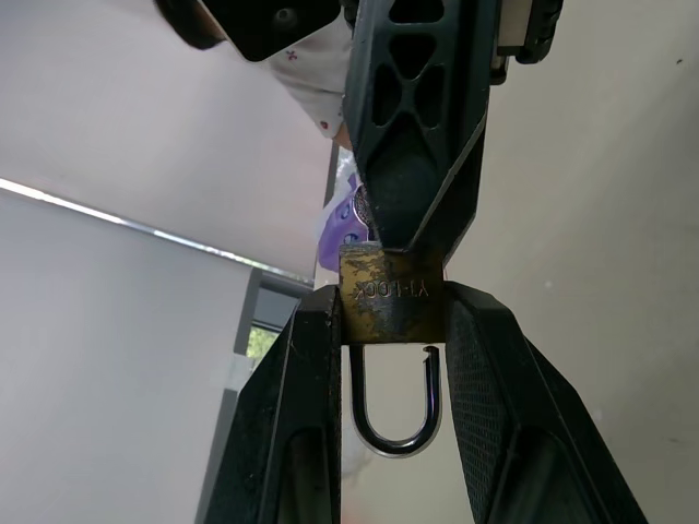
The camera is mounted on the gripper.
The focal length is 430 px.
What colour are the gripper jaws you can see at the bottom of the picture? Black
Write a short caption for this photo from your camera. A worn brass padlock with its shackle open is held between black gripper jaws.
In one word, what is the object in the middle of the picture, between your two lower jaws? Padlock
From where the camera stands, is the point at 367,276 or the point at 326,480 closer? Looking at the point at 367,276 and the point at 326,480, the camera sits closer to the point at 326,480.
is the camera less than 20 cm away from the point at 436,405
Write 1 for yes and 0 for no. 1
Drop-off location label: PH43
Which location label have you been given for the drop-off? PH43
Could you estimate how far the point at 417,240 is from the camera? From the viewpoint of this photo, the point at 417,240 is 10.1 cm away.
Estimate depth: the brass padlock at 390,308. From where the picture was taken, the brass padlock at 390,308 is about 9.5 cm away.
